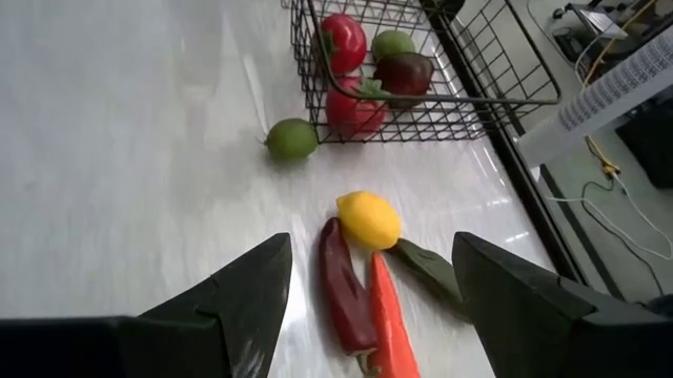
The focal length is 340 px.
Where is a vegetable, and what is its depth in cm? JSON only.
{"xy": [342, 287], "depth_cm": 30.5}
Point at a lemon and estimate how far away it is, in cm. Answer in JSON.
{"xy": [370, 219], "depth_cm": 33.1}
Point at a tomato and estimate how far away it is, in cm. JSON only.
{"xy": [344, 38], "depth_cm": 39.8}
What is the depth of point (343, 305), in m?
0.30
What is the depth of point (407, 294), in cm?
36.1
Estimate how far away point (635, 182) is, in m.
2.04
